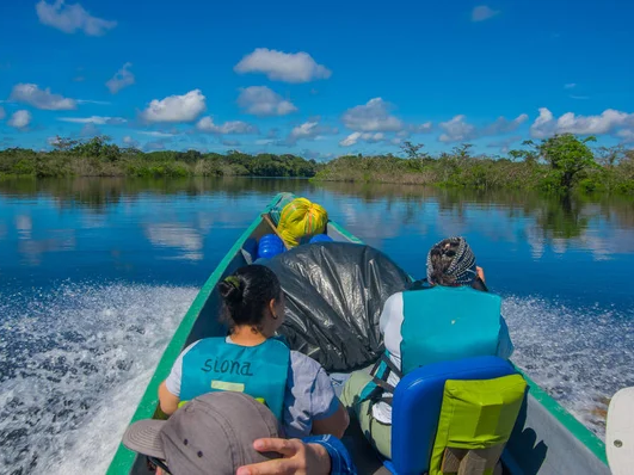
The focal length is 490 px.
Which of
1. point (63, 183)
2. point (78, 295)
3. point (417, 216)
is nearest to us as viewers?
point (78, 295)

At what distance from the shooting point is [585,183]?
36.2m

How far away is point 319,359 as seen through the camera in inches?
142

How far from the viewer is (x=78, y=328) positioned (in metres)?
5.33

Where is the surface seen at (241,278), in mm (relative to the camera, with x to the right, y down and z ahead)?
(-270, 148, 1767)

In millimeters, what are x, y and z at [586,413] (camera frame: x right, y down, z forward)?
(2150, 1404, 3943)

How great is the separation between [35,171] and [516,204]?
141 ft

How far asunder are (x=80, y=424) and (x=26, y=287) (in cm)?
453

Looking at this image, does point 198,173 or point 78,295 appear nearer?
point 78,295

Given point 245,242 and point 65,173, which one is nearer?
point 245,242

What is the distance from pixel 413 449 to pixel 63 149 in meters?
68.3

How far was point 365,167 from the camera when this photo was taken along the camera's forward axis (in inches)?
2332

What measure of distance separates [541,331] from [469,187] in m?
38.4

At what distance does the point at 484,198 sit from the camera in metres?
29.1

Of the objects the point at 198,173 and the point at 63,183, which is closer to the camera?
the point at 63,183

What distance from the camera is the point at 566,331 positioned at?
577 centimetres

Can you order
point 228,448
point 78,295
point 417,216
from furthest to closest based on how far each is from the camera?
point 417,216
point 78,295
point 228,448

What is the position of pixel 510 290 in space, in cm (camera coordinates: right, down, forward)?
(303, 83, 776)

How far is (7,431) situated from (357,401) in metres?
2.52

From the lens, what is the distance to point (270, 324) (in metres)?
1.78

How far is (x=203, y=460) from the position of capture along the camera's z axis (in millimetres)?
1232

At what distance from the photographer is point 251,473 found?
49.0 inches

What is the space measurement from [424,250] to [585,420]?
24.3ft
